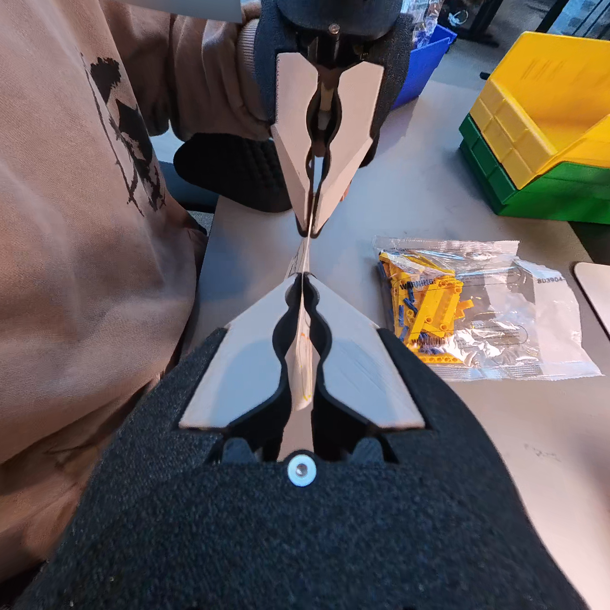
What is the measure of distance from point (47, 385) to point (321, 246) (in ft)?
0.91

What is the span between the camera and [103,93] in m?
0.20

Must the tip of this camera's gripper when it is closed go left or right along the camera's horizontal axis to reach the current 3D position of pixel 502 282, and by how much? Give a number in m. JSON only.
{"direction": "right", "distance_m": 0.206}

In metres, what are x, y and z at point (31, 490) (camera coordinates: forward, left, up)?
(0.184, 0.196, -0.133)

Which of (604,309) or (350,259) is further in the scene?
(604,309)

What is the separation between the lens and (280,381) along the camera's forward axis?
7.5 cm

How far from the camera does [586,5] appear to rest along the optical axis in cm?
361.2

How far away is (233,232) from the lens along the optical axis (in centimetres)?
31.7

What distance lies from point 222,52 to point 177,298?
0.745 feet

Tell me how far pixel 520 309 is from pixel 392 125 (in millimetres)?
430

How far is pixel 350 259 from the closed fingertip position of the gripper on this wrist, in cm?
19.0

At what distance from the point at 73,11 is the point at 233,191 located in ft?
0.59

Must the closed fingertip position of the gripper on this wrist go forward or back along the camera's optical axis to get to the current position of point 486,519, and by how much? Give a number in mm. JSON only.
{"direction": "back", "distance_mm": 107}

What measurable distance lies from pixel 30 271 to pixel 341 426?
17.0 cm

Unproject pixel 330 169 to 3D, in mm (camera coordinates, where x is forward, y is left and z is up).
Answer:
(149, -15, 79)

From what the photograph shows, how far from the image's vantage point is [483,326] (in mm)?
267

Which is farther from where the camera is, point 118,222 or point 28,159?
point 118,222

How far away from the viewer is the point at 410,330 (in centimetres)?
26.3

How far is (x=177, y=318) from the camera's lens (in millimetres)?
231

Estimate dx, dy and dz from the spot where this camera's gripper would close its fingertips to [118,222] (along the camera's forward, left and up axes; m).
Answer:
(0.039, 0.139, 0.048)

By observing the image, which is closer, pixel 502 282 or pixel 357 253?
pixel 502 282

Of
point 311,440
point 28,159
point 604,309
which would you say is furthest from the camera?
point 604,309

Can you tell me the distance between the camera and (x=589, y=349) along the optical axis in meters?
0.32

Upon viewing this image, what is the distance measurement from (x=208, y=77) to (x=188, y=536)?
0.35 m

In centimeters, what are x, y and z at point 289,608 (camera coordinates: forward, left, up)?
(3.7, 0.2, -4.3)

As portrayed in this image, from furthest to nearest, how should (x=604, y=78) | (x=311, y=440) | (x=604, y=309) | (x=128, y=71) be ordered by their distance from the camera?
(x=604, y=78) > (x=604, y=309) > (x=128, y=71) > (x=311, y=440)

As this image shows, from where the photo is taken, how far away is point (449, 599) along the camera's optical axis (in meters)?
0.04
